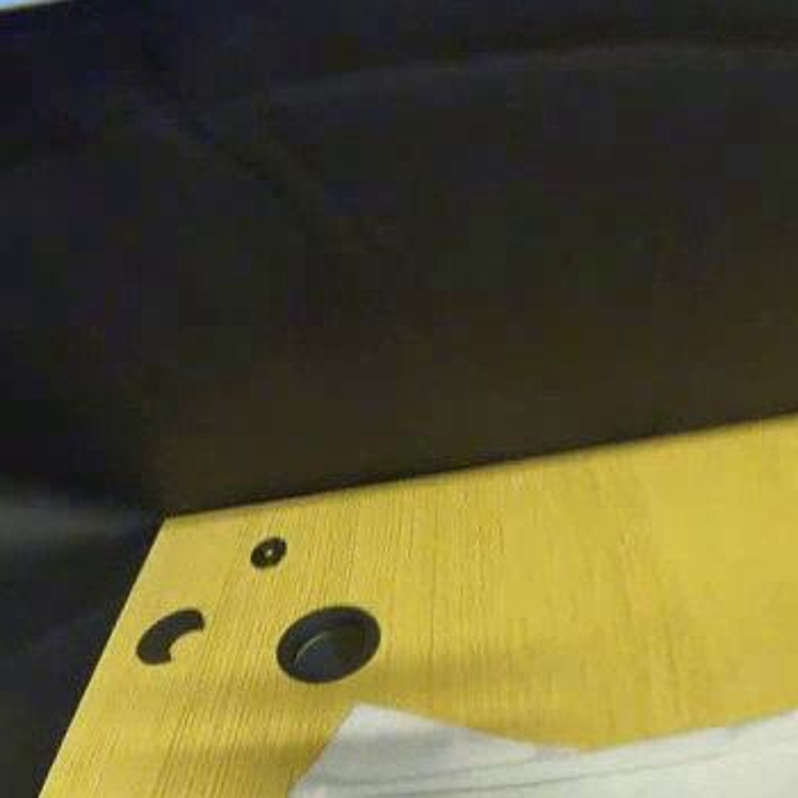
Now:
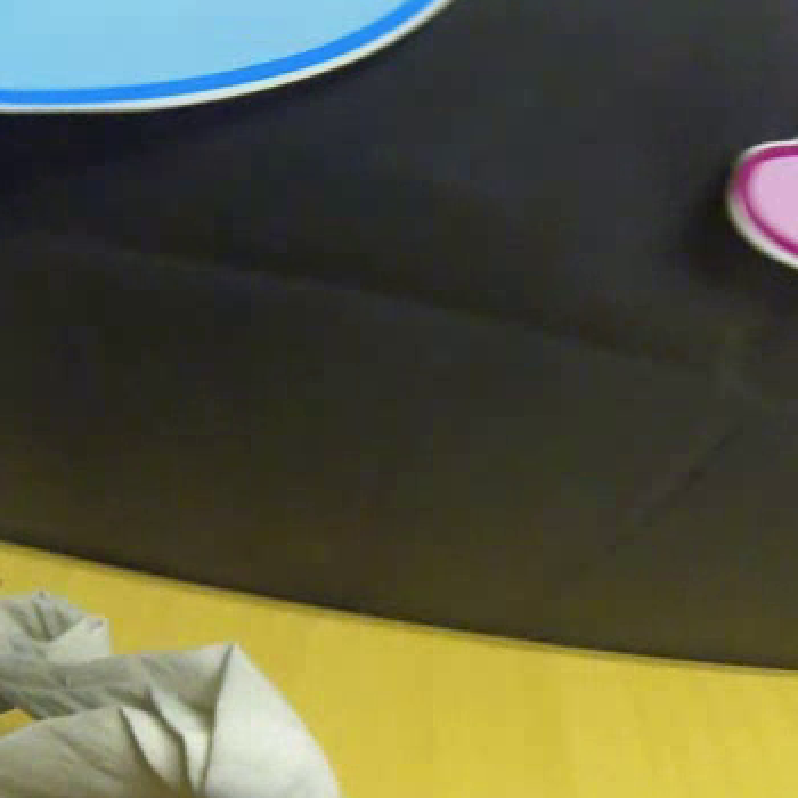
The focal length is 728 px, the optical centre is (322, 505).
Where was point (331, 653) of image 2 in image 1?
[671, 488]
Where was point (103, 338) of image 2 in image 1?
[342, 196]
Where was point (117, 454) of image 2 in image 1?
[394, 334]
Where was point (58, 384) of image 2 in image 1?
[303, 272]
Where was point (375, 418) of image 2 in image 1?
[664, 192]
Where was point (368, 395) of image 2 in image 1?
[649, 168]
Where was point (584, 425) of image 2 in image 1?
out of view
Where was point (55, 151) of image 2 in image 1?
[209, 5]
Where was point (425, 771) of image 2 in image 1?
out of view
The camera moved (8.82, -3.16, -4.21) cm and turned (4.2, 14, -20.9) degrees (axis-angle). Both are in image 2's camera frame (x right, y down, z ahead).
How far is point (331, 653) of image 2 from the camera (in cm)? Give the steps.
Same point in image 1: (671, 488)
Lens distortion: too large to triangulate
Estimated depth ≈ 44.2 cm
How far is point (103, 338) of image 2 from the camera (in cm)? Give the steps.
Same point in image 1: (342, 196)
Lens distortion: too large to triangulate
Estimated depth ≈ 31.3 cm
